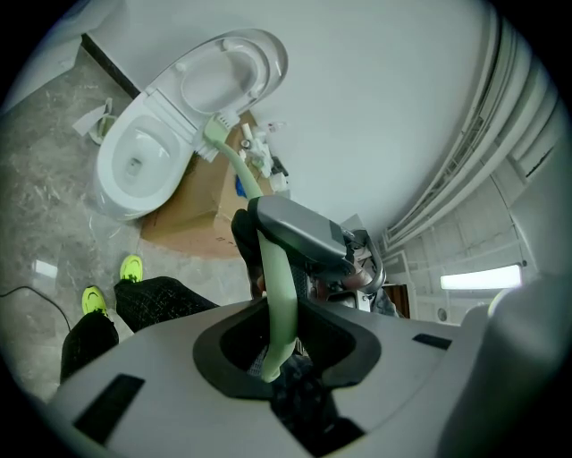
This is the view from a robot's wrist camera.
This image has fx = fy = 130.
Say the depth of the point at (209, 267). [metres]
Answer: around 1.108 metres
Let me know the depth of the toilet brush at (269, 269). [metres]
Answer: around 0.101 metres
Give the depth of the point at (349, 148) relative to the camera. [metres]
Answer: around 1.056 metres
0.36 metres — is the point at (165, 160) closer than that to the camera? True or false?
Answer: false
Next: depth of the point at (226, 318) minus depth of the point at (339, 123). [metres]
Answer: around -0.787 metres
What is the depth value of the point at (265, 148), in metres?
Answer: around 0.806 metres
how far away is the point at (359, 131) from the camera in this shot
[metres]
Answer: around 0.901 metres
